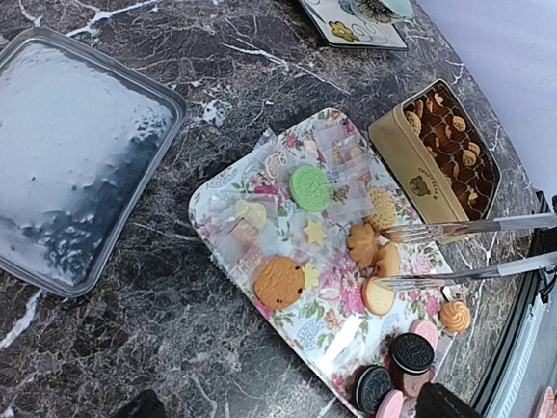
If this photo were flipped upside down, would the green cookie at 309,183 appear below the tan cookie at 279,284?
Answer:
yes
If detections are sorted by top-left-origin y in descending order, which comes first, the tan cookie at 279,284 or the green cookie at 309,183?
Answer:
the tan cookie
